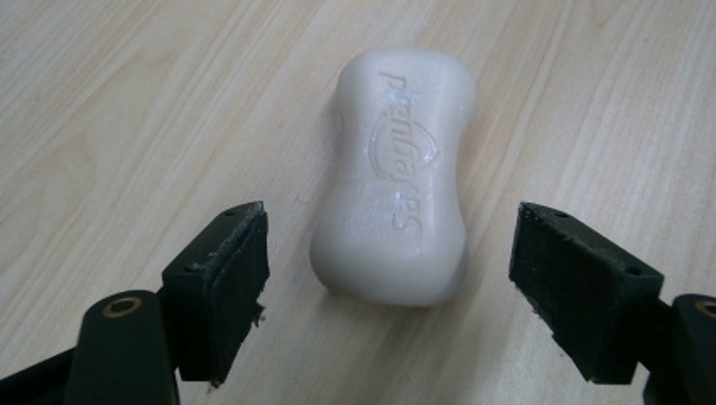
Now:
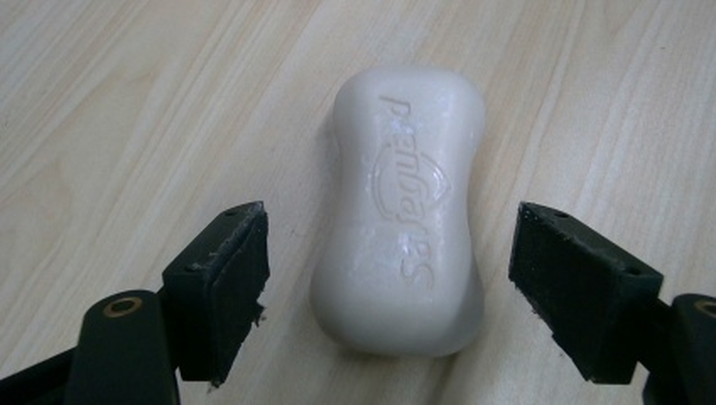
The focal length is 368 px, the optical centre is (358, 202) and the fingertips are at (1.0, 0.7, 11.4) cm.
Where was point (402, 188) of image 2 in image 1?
[396, 151]
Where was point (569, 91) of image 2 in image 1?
[557, 78]
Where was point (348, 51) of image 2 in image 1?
[353, 38]
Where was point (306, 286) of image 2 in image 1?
[306, 247]
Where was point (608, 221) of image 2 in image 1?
[589, 196]
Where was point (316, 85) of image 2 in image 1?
[322, 68]
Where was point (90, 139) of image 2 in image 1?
[114, 113]
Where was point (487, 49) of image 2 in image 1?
[481, 38]
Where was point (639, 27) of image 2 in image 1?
[624, 21]
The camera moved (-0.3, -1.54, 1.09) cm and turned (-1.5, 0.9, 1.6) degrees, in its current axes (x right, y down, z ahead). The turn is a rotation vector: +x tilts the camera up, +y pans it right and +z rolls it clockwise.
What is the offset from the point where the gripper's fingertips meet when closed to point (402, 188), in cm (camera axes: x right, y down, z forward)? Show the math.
In image 1: (396, 151)
Lens distortion: small
With the camera's turn undone = (396, 151) rotated by (1.5, -0.9, -1.6) degrees = (389, 140)
Disparity in y = 140 - 188 = -48 px
Pixels from centre = 140 - 202 = -62 px
Depth = (focal length * move down - pixels from centre * move ahead) / disparity = (368 * (-1.54) - (-62) * 1.09) / (-48) = (-566.72 - (-67.58)) / (-48) = -499.14 / (-48) = 10.4 cm
Right of the camera = (x - centre x) * depth / focal length = (402 - 358) * 10.4 / 368 = 1.2 cm
Down from the camera = (y - centre y) * depth / focal length = (188 - 202) * 10.4 / 368 = -0.4 cm
From the fingertips = (right, down, depth) - fingertips = (1.2, -0.4, 10.4) - (1.0, 0.7, 11.4) = (0.2, -1.1, -1.0) cm
If I closed now, would that point be between the fingertips? maybe
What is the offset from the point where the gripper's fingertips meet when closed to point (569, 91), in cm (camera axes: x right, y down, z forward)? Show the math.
In image 1: (557, 78)
Lens distortion: small
With the camera's turn undone = (557, 78) rotated by (1.5, -0.9, -1.6) degrees = (548, 63)
Disparity in y = 63 - 91 = -28 px
Pixels from centre = 63 - 202 = -139 px
Depth = (focal length * move down - pixels from centre * move ahead) / disparity = (368 * (-1.54) - (-139) * 1.09) / (-28) = (-566.72 - (-151.51)) / (-28) = -415.21 / (-28) = 14.8 cm
Right of the camera = (x - centre x) * depth / focal length = (569 - 358) * 14.8 / 368 = 8.5 cm
Down from the camera = (y - centre y) * depth / focal length = (91 - 202) * 14.8 / 368 = -4.5 cm
From the fingertips = (right, down, depth) - fingertips = (8.5, -4.5, 14.8) - (1.0, 0.7, 11.4) = (7.5, -5.2, 3.4) cm
If I closed now, would that point be between the fingertips? no
